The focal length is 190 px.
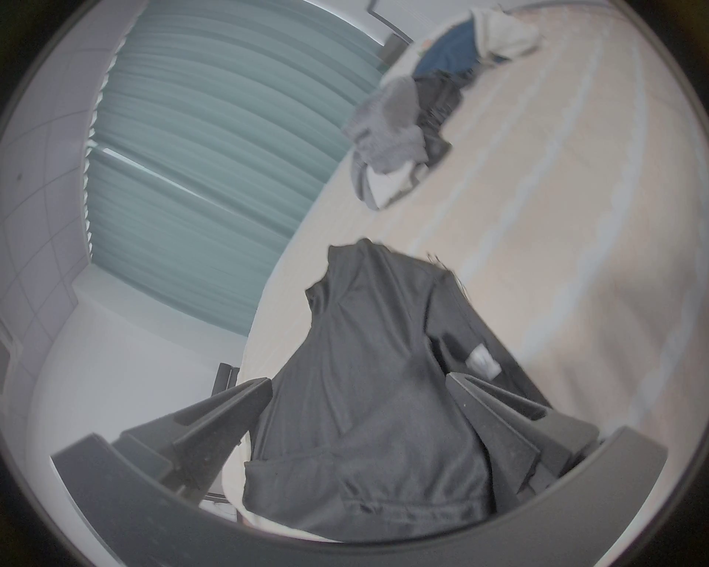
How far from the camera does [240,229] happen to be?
1493 millimetres

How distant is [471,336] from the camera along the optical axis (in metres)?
0.125

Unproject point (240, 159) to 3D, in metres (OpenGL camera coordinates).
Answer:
(-0.847, 0.930, -1.148)

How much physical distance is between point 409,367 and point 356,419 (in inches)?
3.29

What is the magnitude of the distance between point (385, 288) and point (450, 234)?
0.092 metres

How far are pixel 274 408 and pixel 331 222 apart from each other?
52.8cm

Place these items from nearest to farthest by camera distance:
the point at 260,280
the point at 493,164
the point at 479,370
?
the point at 479,370
the point at 493,164
the point at 260,280

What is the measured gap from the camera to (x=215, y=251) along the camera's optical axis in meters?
1.570

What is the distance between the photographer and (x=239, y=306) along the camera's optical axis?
2.054 meters

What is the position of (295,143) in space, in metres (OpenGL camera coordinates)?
(-0.426, 1.015, -1.165)

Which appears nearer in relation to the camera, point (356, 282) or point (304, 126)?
point (356, 282)

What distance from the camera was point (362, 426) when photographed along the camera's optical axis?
0.528ft

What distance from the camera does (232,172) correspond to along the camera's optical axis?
119.6cm

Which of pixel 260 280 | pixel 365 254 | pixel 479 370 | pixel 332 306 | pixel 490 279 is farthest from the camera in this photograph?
pixel 260 280

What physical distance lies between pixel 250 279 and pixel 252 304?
14.83 inches

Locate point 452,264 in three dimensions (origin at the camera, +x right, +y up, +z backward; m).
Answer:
(0.092, 0.018, -0.167)

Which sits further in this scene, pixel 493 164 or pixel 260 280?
pixel 260 280

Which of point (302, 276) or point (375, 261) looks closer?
point (375, 261)

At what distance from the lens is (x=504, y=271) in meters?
0.123

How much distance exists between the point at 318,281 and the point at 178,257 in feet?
6.735

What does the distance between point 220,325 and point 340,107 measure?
2696mm

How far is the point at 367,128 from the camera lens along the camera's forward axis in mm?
249

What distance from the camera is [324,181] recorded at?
1369 millimetres
